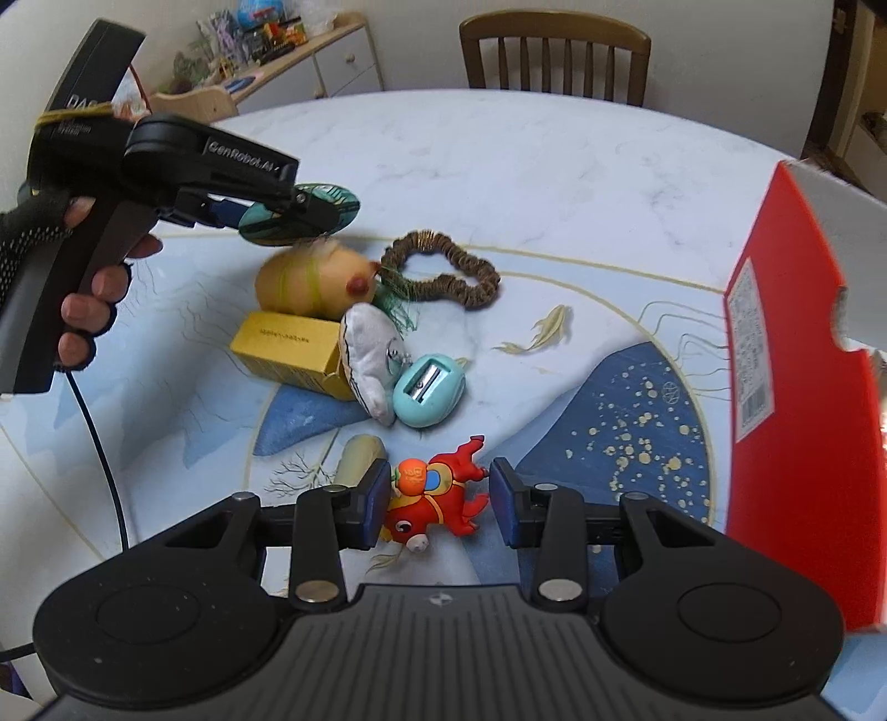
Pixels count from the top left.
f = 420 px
How much jaw opening does the light blue pencil sharpener located at <429, 389> require?
A: 40 mm
B: 79 mm
Answer: A
What depth does the camera see the brown scrunchie located at <420, 241> at?
A: 171 mm
B: 272 mm
Answer: B
